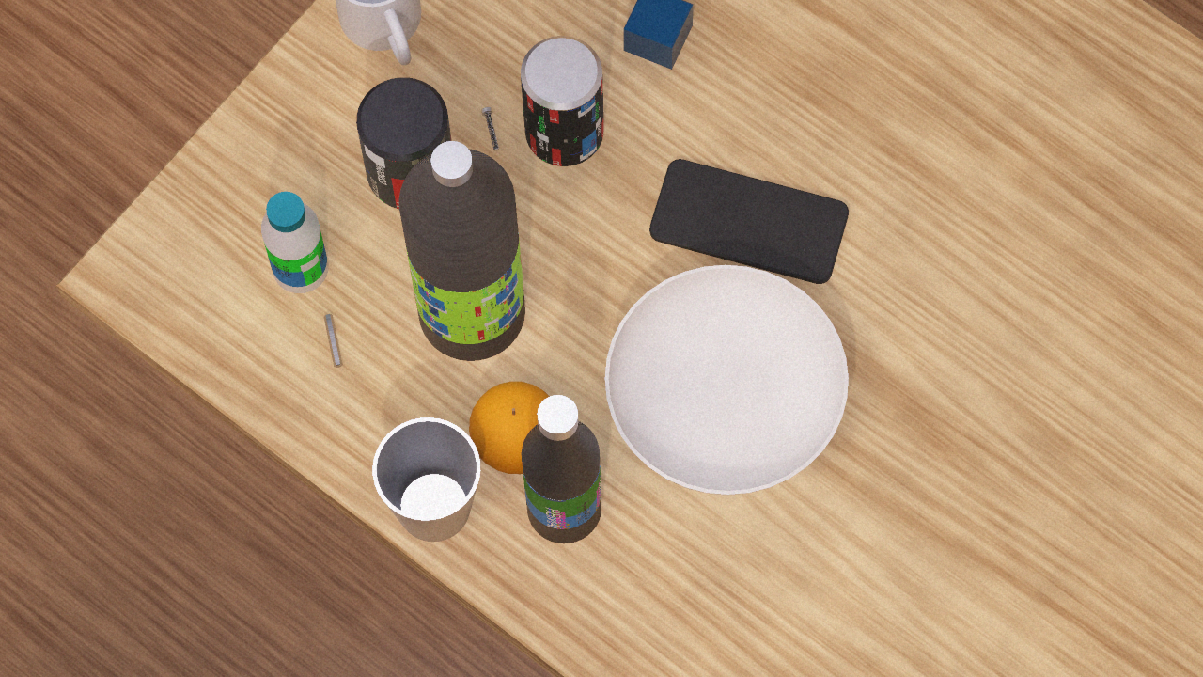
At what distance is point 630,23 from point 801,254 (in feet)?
0.79

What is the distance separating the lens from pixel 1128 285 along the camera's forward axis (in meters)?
2.69

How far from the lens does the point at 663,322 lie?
2.66m

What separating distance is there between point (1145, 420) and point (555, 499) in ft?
1.64

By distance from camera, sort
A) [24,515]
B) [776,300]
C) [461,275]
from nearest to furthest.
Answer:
[461,275]
[776,300]
[24,515]

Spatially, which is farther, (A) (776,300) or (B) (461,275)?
(A) (776,300)

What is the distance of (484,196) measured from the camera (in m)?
2.44

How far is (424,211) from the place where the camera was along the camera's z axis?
2.44m

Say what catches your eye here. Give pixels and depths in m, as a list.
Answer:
- can [563,101]: 2.621 m
- mug [381,24]: 2.727 m

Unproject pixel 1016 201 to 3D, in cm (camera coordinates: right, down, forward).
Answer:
(34.5, -11.4, 271.9)

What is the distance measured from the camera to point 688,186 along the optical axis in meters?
2.72

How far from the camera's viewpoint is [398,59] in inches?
107.79

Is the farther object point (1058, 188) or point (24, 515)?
point (24, 515)

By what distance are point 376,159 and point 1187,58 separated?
694 mm

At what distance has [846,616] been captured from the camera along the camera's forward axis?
2597 millimetres

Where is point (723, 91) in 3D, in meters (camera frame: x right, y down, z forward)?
(0.102, -0.208, 2.757)

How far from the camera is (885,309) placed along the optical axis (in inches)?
105.78

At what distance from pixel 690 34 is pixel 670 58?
0.141 ft
